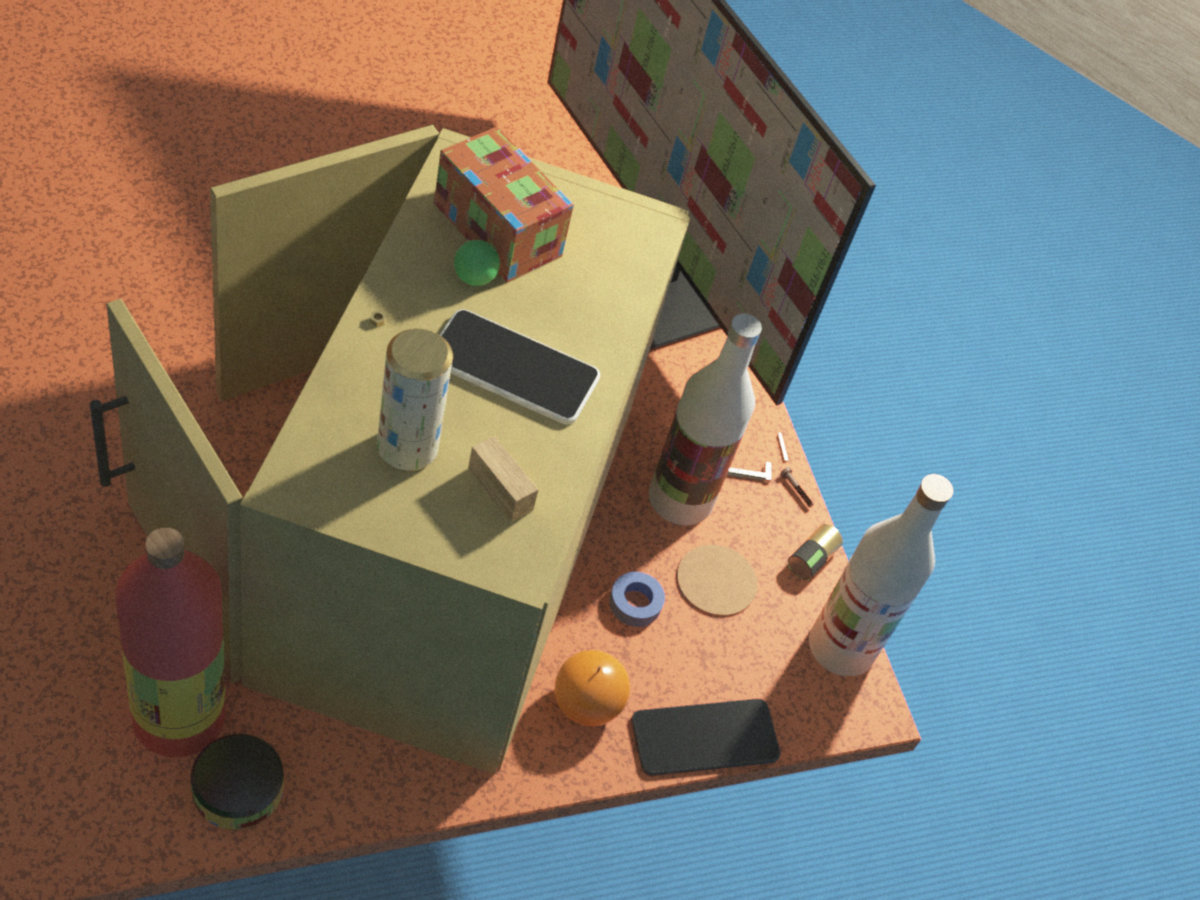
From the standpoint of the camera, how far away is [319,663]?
1498mm

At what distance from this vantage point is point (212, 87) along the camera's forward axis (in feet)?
6.773

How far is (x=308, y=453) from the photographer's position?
4.483 ft

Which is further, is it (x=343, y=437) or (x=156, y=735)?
(x=156, y=735)

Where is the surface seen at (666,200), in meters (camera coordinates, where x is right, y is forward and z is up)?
(0.078, 1.883, 0.294)

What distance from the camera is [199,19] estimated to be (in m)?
2.136

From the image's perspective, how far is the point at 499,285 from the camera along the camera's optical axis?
1.517 m

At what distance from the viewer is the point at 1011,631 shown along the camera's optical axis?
2.659 m

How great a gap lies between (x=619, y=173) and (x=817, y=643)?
640mm

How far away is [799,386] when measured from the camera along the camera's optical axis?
289.6cm

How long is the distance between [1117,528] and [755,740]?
56.03 inches

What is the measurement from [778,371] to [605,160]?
0.392 metres

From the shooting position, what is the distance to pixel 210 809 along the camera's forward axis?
146.8cm

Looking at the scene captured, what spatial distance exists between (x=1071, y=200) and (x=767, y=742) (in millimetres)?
2047

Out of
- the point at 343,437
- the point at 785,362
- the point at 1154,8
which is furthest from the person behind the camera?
the point at 1154,8

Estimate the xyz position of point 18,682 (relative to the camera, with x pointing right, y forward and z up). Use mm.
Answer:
(-561, 1542, -224)

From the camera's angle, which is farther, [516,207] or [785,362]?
[785,362]
